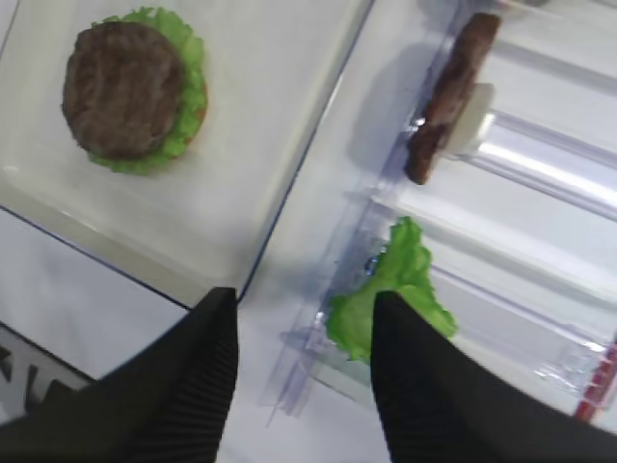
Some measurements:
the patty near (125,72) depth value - 313 millimetres
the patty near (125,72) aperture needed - 82 millimetres
